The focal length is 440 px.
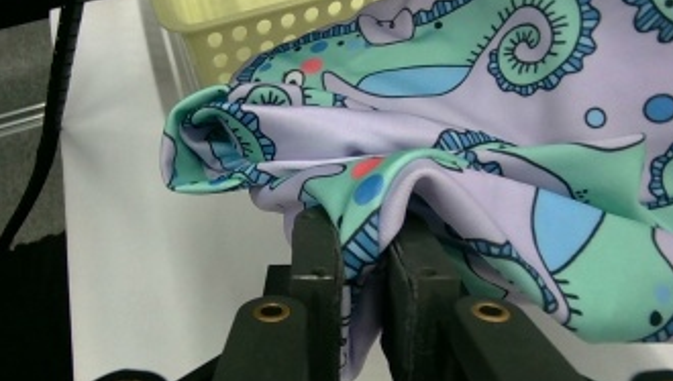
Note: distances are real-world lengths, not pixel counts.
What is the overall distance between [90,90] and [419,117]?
0.30 metres

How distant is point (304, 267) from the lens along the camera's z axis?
0.08 meters

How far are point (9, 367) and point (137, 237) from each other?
0.15 meters

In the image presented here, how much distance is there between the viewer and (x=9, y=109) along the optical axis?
4.061 ft

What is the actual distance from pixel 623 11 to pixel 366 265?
124mm

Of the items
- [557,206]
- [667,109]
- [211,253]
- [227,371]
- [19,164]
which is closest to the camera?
[227,371]

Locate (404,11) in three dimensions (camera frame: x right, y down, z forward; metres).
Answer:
(0.026, -0.068, 0.172)

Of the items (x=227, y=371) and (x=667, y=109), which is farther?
(x=667, y=109)

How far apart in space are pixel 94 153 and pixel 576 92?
0.952 ft

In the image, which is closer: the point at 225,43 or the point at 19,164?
the point at 225,43

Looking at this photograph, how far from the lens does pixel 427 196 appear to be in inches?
4.02

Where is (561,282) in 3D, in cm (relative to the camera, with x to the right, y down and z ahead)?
(4.9, 2.0, 9.7)

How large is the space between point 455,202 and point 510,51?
0.09 meters

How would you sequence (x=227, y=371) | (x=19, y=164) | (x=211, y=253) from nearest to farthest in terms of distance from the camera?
(x=227, y=371)
(x=211, y=253)
(x=19, y=164)

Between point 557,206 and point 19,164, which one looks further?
point 19,164

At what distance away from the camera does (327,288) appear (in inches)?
3.02

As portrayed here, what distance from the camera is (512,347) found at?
6.3 centimetres

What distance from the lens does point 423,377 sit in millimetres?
79

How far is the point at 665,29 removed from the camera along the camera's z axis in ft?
0.45

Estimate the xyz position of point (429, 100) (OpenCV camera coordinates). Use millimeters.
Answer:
(31, -30, 154)

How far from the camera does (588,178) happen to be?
0.12 meters

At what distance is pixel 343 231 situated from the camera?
92mm

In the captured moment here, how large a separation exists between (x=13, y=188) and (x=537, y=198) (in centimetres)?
131.7
